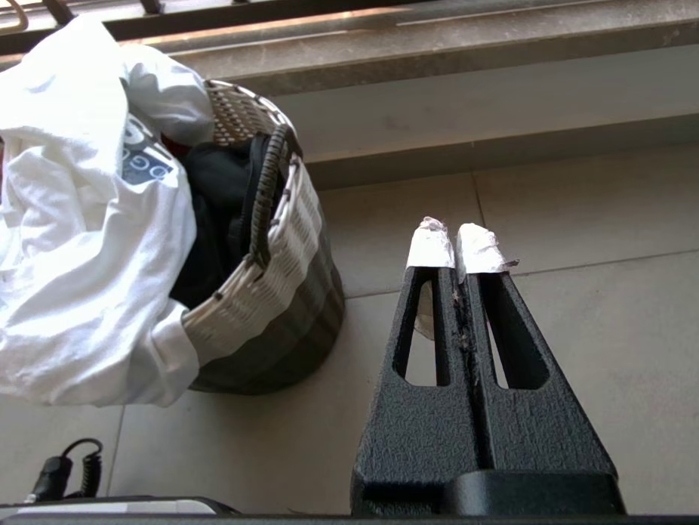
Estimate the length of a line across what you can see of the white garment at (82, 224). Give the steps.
Physical size ≈ 34.6 cm
Edges: (77, 403), (89, 20)
Size in pixels = √((89 - 77)² + (403 - 20)²) = 383 px
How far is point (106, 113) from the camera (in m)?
0.41
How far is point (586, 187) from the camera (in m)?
0.83
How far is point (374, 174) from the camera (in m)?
0.90
